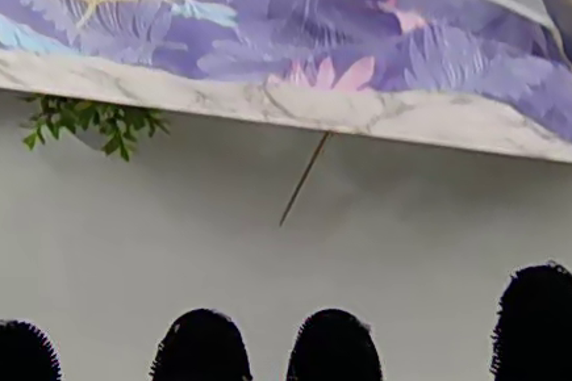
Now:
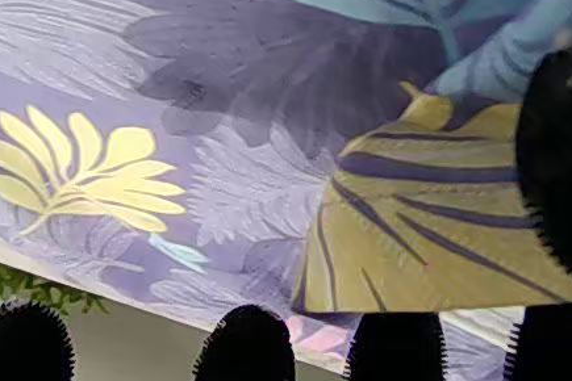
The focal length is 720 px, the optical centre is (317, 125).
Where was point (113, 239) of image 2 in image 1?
[156, 21]
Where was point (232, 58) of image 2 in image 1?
out of view
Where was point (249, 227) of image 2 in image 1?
out of view
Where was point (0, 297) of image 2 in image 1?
[74, 136]
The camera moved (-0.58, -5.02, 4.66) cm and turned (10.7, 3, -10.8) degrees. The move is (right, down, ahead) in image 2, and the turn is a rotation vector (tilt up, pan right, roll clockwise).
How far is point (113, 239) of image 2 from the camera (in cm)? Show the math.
Same point in image 1: (156, 21)
Lens distortion: small
Corrected for the turn = (156, 21) rotated by (-10.7, -3, 10.8) degrees = (128, 123)
Parallax in y = 123 - 239 = -116 px
Pixels from centre = 123 - 125 = -2 px
Depth = (focal length × move down - pixels from centre × move ahead) / parallax = (720 × (-5.02) - (-2) × 4.66) / (-116) = (-3614.4 - (-9.32)) / (-116) = -3605.08 / (-116) = 31.1 cm
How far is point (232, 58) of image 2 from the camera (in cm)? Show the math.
Same point in image 1: out of view, so can't triangulate
Depth by eye ≈ 16.3 cm
